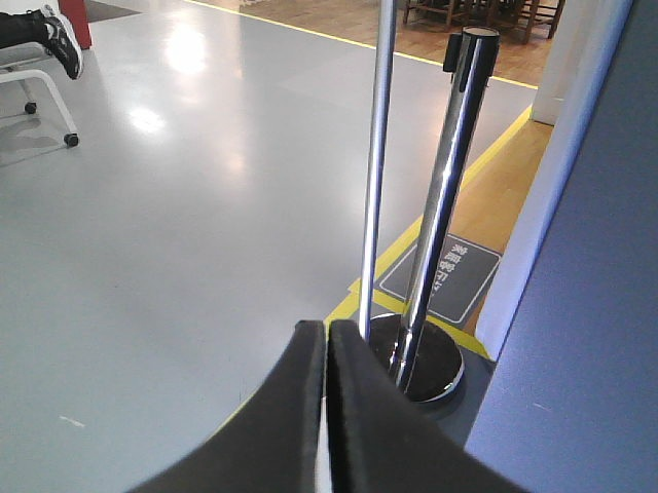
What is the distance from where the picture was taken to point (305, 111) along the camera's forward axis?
2.621 m

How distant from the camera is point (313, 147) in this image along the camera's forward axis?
90.46 inches

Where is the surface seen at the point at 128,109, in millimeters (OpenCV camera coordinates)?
(-1050, -651, 2622)

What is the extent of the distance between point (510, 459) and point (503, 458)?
0.036 feet

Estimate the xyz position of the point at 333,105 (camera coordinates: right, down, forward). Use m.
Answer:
(0.011, -0.691, 2.691)

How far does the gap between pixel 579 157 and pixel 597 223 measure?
69mm

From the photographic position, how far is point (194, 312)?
1448 millimetres

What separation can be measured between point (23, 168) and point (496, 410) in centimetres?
211.6

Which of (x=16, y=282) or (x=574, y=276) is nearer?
(x=574, y=276)

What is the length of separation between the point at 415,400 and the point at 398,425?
123.3cm

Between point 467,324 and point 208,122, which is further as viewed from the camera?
point 208,122

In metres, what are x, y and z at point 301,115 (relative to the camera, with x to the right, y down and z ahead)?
(-0.152, -0.612, 2.586)

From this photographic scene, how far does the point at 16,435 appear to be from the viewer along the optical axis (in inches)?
43.93

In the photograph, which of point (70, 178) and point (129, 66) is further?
point (129, 66)

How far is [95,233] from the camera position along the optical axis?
1.745m

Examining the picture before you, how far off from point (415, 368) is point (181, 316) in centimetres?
66.2

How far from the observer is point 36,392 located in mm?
1212

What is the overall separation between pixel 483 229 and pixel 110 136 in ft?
5.651

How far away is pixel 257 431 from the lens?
0.072 m

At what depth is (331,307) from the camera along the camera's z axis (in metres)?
1.492

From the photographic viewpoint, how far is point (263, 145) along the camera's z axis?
231.5cm

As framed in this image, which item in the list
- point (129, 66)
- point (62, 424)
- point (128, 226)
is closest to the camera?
point (62, 424)

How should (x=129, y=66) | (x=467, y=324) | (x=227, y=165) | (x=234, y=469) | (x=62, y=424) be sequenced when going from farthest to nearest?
(x=129, y=66), (x=227, y=165), (x=467, y=324), (x=62, y=424), (x=234, y=469)
